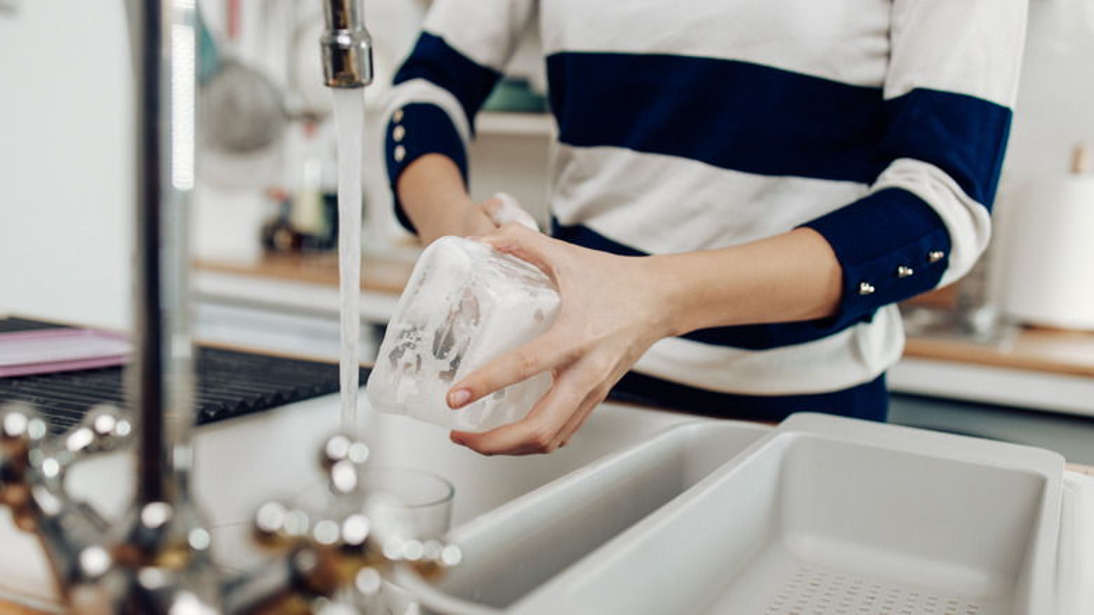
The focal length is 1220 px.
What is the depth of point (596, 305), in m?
0.667
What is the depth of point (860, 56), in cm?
93.8
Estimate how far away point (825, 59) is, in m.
0.945
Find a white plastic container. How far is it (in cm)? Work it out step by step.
Location: (462, 334)
Endpoints: (408, 414), (514, 257)
Span in pixels = sqrt((514 - 408)**2 + (414 - 257)**2) = 189 px
Real span ~ 10.5 cm
Depth = focal length * real span / span in pixels = 1220 * 10.5 / 189 = 67.8 cm
